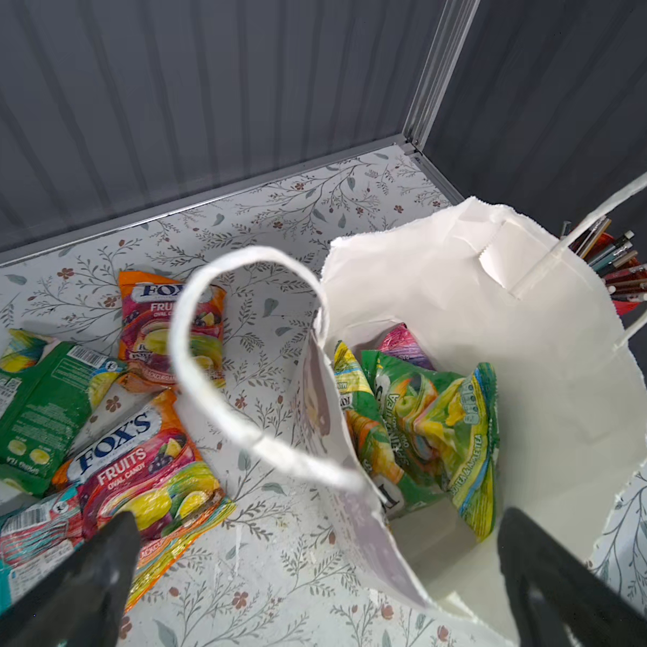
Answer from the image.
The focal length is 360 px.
### What side-to-side motion aligns the claw with the small packet near (142, 473)? A rough figure will do. Spell it out.
seventeen centimetres to the left

### Compute the distance from the fingertips to the green snack packet near (405, 479). A rough figure will do. Spell it out.
twenty-two centimetres

### How far should the end effector advance along its axis to be level with the small packet near (142, 473)? A rough figure will do. Spell it out.
twenty centimetres

